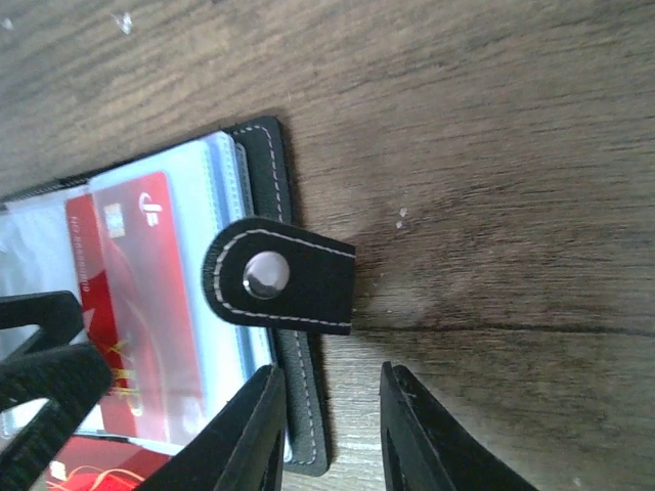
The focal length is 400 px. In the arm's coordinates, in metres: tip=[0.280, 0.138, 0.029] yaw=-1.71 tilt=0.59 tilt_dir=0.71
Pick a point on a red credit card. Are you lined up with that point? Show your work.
Red credit card: pixel (130, 275)
Where the gripper would land: (359, 367)
Offset right in the image ≈ -0.073 m
Offset up in the image ≈ 0.022 m
Image right, in the arm's axes = (cos(yaw), sin(yaw)) = (cos(-1.71), sin(-1.71)) = (-0.139, -0.990)
Image up, in the arm's axes = (-sin(yaw), cos(yaw)) = (0.990, -0.139)
Move = offset right × image right + offset up × image up = -0.073 × (-0.139, -0.990) + 0.022 × (0.990, -0.139) = (0.032, 0.069) m
Target = tip + move = (0.280, 0.138) + (0.032, 0.069) = (0.312, 0.207) m
Length of the move = √(0.032² + 0.069²) = 0.076 m
Lined up (within 0.02 m)? 0.076 ≥ 0.02, so no
